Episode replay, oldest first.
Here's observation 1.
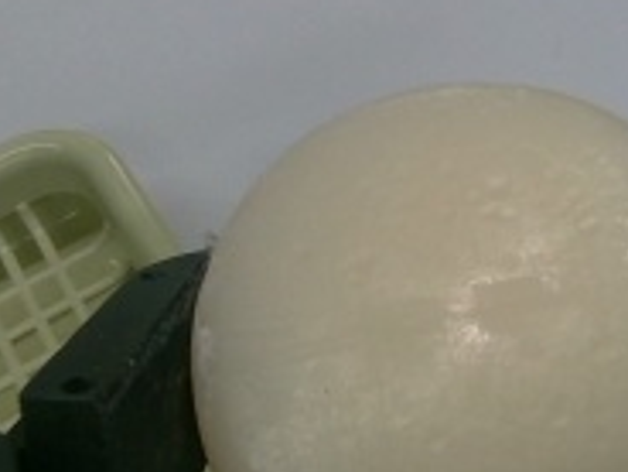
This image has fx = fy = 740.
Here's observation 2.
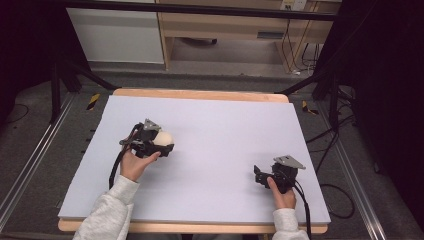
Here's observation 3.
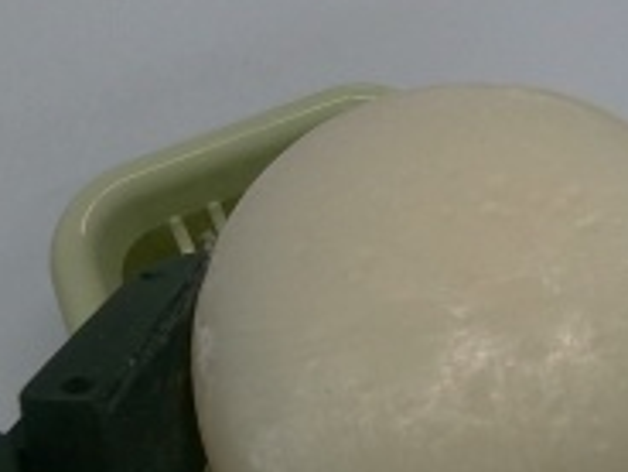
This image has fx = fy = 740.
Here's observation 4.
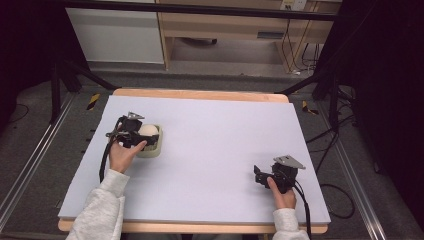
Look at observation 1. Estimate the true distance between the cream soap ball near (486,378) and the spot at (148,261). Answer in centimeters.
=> 10.9 centimetres
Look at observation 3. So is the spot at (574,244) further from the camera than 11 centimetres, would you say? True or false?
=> false
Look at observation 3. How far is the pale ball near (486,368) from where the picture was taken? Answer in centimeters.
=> 6.6 centimetres
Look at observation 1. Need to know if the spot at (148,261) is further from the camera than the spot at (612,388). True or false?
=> true
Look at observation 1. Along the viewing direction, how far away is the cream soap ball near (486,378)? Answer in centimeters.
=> 6.5 centimetres
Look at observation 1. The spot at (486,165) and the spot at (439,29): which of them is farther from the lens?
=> the spot at (439,29)
